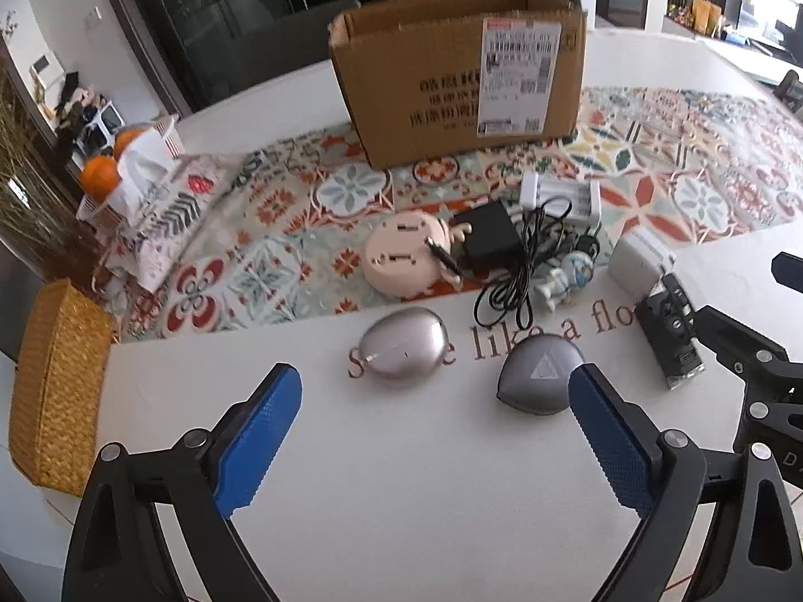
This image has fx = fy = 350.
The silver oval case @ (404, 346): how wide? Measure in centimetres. 6.3 cm, roughly.
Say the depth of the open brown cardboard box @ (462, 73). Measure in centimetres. Depth: 28.0 cm.
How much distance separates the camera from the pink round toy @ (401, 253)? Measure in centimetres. Roughly 25.7 cm.
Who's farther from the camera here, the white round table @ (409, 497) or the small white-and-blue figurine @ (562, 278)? Probably the small white-and-blue figurine.
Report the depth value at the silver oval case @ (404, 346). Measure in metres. Around 0.224 m.
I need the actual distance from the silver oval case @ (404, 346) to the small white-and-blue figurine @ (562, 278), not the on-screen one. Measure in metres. Just about 0.121 m.
